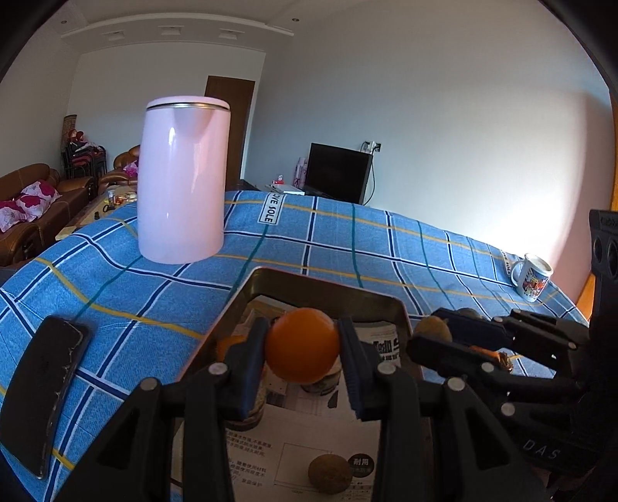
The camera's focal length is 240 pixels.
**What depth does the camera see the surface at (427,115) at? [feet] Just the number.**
3.9

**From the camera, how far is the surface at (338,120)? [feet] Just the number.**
6.3

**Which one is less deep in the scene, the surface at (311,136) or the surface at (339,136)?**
surface at (339,136)

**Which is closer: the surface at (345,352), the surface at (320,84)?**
surface at (345,352)

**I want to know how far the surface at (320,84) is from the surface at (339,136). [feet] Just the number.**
2.6

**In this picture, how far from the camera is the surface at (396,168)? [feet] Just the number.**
4.9

